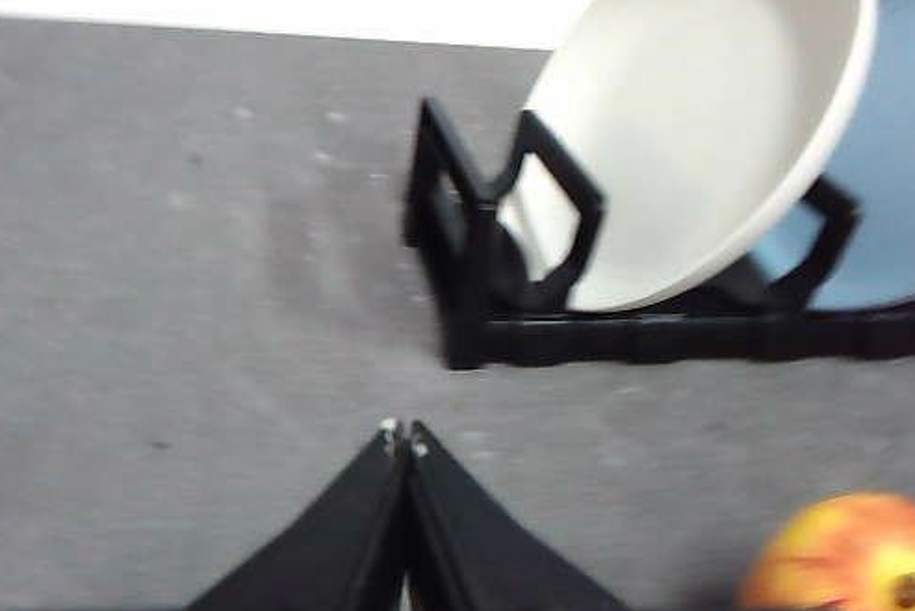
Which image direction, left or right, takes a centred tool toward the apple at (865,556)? Right
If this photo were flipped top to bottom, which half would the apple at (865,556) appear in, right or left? Right
